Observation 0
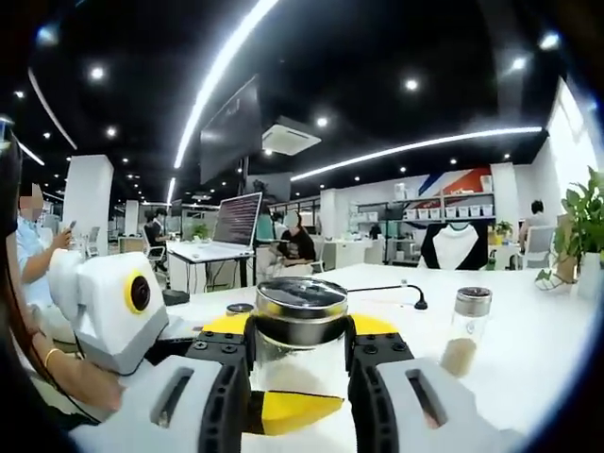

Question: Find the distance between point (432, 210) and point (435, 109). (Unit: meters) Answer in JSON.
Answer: {"estimate_m": 2.65}

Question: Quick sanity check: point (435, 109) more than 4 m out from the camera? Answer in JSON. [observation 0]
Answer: {"estimate": false}

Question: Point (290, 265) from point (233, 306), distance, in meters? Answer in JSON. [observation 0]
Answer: {"estimate_m": 2.05}

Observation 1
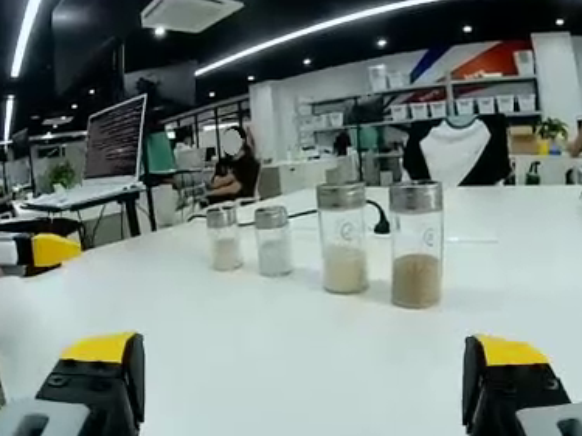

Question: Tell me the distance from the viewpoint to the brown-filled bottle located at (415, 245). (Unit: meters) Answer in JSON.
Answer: {"estimate_m": 0.30}

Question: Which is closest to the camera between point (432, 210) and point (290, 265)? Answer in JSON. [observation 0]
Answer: {"estimate": "point (290, 265)"}

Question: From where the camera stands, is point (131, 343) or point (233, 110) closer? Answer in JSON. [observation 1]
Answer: {"estimate": "point (131, 343)"}

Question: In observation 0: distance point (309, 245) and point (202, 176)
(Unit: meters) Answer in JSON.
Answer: {"estimate_m": 1.69}

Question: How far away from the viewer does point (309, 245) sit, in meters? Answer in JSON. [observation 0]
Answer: {"estimate_m": 2.47}

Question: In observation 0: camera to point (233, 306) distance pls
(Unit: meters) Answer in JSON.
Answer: {"estimate_m": 0.27}

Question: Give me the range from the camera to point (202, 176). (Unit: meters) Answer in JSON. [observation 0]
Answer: {"estimate_m": 1.01}

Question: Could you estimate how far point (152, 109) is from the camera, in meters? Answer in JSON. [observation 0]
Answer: {"estimate_m": 2.03}

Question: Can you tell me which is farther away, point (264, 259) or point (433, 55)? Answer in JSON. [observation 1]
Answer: {"estimate": "point (433, 55)"}

